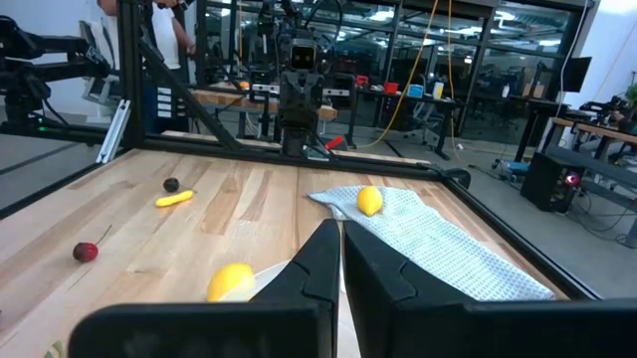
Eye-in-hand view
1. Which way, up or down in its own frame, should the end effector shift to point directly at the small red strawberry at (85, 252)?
Down.
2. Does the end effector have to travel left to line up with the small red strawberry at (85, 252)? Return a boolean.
True
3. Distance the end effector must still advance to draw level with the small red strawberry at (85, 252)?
~20.2cm.
